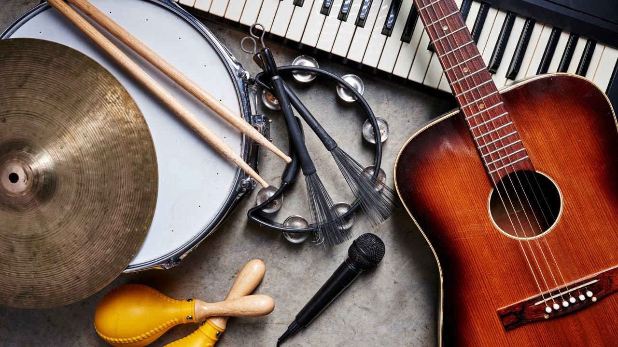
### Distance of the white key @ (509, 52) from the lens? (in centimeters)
The camera is 65.8 cm from the white key @ (509, 52).

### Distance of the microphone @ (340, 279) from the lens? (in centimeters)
The camera is 69.3 cm from the microphone @ (340, 279).

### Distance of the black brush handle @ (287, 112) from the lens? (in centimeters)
The camera is 63.8 cm from the black brush handle @ (287, 112).

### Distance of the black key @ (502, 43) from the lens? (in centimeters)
The camera is 65.2 cm from the black key @ (502, 43).

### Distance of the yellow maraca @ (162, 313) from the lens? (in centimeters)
The camera is 66.6 cm from the yellow maraca @ (162, 313).

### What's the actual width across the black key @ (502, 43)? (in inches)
Just about 0.5 in.

